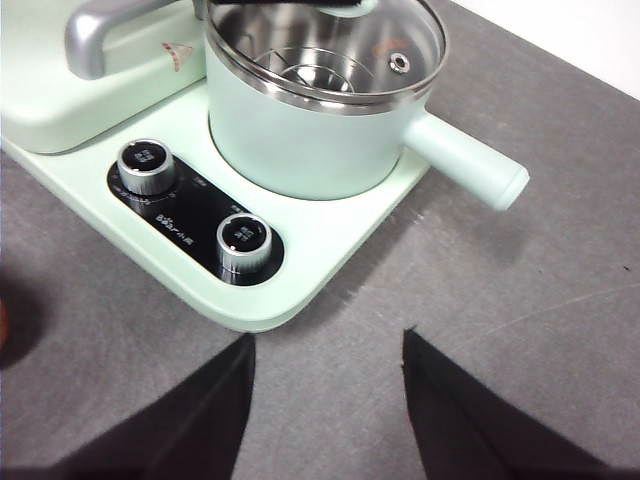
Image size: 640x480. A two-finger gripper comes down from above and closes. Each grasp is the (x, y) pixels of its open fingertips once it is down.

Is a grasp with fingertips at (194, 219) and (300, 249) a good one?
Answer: Yes

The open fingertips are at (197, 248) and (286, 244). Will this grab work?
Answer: Yes

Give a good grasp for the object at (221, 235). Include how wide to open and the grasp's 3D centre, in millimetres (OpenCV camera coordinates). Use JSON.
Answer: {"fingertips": [[200, 244], [285, 251]], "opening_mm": 53, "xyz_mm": [-53, 6, 284]}

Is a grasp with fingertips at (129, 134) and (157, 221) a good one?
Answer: Yes

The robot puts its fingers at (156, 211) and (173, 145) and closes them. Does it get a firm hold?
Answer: No

